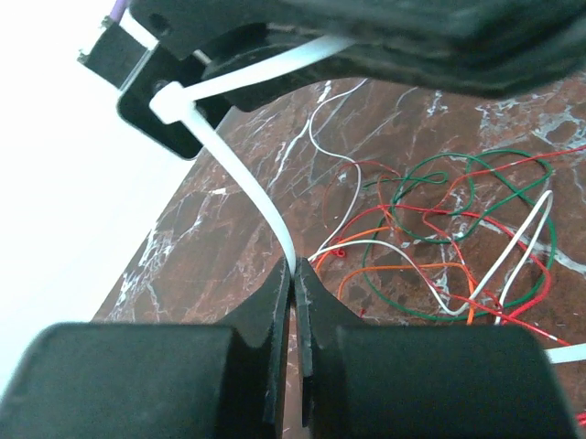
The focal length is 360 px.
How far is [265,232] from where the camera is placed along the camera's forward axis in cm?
40.0

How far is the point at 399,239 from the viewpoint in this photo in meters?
0.282

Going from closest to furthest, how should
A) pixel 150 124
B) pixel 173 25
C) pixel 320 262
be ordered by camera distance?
pixel 173 25, pixel 150 124, pixel 320 262

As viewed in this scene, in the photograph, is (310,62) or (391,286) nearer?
(310,62)

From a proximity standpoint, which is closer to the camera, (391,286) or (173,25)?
(173,25)

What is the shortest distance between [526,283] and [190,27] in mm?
216

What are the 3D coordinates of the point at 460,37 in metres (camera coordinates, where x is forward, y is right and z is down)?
(0.036, 0.017, -0.019)

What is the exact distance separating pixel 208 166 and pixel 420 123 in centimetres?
38.2

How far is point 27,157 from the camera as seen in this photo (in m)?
0.519

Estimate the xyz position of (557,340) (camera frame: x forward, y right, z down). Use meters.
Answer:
(0.184, 0.136, 0.062)

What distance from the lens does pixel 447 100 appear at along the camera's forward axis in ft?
1.097

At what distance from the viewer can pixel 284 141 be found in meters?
0.493

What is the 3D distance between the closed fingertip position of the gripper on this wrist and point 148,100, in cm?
8.9

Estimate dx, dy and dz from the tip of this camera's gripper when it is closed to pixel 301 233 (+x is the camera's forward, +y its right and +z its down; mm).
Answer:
(210, 14, -5)

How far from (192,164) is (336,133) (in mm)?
344

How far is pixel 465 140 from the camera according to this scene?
0.965 feet

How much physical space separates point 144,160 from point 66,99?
0.147 metres

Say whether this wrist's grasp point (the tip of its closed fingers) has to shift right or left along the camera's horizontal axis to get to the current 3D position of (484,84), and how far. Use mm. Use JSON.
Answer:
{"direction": "right", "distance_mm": 27}

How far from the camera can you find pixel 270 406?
0.198 feet

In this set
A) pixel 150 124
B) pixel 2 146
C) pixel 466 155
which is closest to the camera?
pixel 150 124

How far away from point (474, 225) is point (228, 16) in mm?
211

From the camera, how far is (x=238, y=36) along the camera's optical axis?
0.338ft

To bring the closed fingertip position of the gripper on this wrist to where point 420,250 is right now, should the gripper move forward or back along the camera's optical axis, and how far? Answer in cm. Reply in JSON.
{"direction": "forward", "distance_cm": 11.5}

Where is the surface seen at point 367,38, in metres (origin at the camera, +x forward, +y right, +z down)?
(0.050, 0.010, -0.025)

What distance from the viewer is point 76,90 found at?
55.7 cm

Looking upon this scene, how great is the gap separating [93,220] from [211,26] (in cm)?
57.8

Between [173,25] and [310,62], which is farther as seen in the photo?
[173,25]
